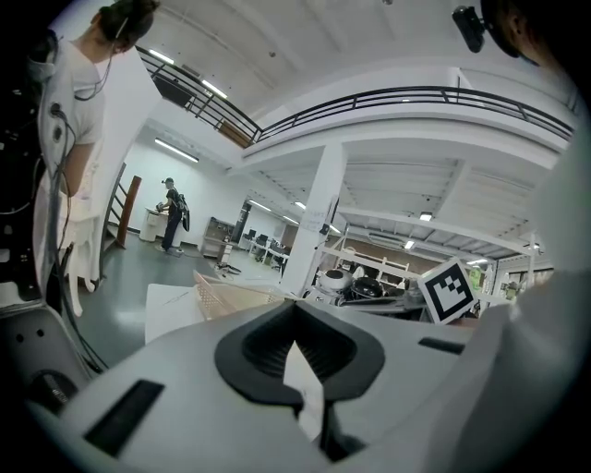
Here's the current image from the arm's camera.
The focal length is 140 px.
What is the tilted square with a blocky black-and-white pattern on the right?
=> A fiducial marker
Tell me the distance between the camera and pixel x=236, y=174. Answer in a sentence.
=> Pixel x=236, y=174 has a depth from the camera of 3.53 meters.
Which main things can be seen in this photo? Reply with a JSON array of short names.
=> ["people", "railing", "pillar", "ceiling lights", "fiducial marker", "black cup-like piece", "cables"]
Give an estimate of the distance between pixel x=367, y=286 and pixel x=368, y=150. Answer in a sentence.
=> Measured in 3D, the distance from pixel x=367, y=286 to pixel x=368, y=150 is 1.49 meters.
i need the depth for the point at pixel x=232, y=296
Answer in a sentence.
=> The depth of the point at pixel x=232, y=296 is 0.49 meters.
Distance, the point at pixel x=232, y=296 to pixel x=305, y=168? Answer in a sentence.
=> As the crow flies, the point at pixel x=232, y=296 to pixel x=305, y=168 is 2.87 meters.
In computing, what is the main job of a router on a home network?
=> It directs data between the devices on the home network and the internet.
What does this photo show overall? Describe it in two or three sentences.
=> This is a wide, fisheye view of a large white indoor workspace with an upper level edged by dark railings. People are at the left and in the background, and cluttered equipment sits around the middle and right. Part of the gripper or robot, with a black cup-like piece, fills the foreground.
